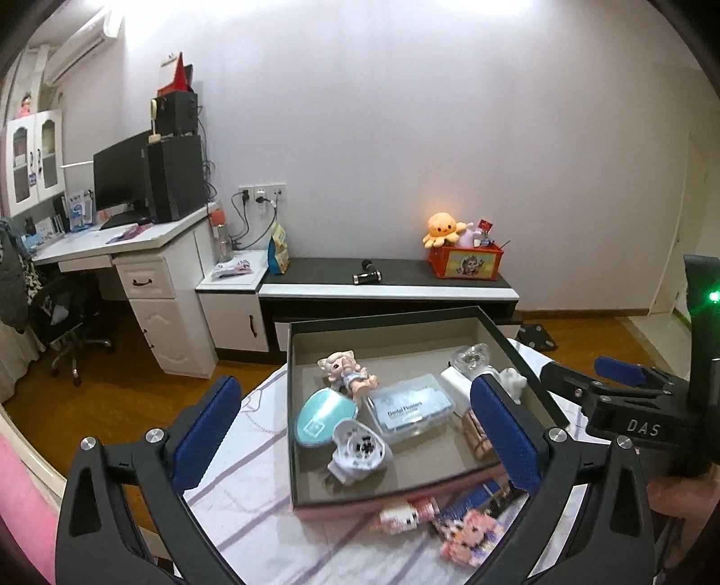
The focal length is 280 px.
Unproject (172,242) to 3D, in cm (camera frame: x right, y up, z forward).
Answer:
(-70.6, 21.0, 90.5)

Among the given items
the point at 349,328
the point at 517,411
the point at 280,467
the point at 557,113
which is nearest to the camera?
the point at 517,411

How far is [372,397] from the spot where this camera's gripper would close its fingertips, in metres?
0.17

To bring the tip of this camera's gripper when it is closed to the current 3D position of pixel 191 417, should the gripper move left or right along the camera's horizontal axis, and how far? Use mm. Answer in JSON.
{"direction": "left", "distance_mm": 53}

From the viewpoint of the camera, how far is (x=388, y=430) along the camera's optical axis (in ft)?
0.81

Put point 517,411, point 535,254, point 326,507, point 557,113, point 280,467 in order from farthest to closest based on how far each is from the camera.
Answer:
point 535,254 → point 557,113 → point 280,467 → point 326,507 → point 517,411

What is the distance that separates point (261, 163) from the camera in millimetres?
1175

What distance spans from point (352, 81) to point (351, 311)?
1.05m

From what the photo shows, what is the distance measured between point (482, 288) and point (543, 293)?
0.77 m

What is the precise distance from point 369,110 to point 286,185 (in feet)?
1.75

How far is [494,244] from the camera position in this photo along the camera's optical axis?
1.25 metres

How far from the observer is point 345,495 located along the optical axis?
0.692 feet

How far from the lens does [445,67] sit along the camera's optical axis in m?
0.92

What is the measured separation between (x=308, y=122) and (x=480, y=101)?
2.765 ft

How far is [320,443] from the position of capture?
9.11 inches

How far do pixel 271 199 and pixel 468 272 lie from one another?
3.326 feet

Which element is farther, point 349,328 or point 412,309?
point 412,309

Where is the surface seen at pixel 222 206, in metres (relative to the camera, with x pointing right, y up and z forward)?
(-0.676, 0.462, 1.265)

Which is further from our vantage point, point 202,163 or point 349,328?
point 202,163

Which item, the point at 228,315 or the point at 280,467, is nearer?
the point at 280,467

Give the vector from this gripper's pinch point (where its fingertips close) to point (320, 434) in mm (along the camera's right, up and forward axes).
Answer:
(-31, -96, 106)

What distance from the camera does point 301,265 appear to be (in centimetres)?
134.1

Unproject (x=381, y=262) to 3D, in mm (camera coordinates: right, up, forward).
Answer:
(143, 167, 1380)

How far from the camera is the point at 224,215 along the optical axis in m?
1.29

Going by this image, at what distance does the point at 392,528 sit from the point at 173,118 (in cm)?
136.0

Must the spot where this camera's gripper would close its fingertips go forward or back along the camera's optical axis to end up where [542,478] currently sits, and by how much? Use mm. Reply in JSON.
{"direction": "back", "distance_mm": 83}

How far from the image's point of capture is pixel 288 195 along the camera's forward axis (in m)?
1.26
